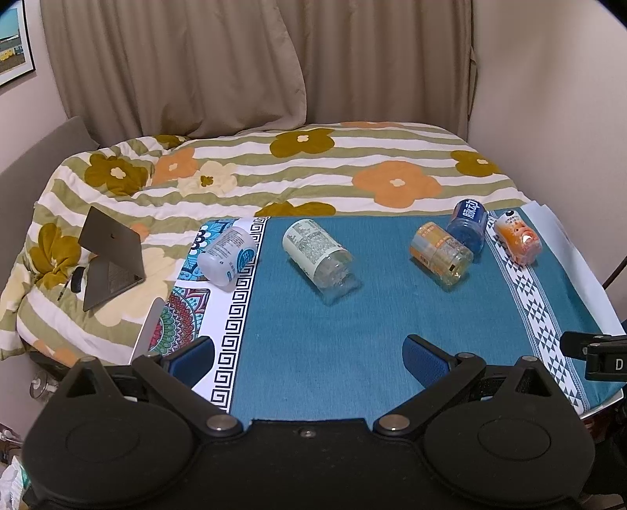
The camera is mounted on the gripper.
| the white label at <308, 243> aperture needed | 5.9 cm |
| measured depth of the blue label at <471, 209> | 41.0 cm |
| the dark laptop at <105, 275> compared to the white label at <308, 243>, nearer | the white label |
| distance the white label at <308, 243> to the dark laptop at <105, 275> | 69.3 cm |
